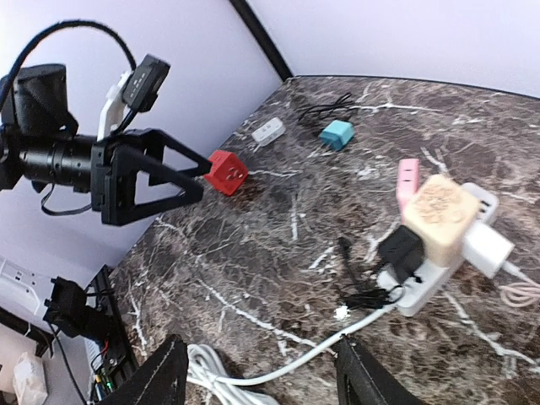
Prompt: Which vertical line of a 3x3 composition grid lies farther from the black adapter at (402, 249): right or left?
Response: Left

Prompt: To grab the black adapter at (402, 249), should the gripper move toward the left or right side of the image?
Response: Right

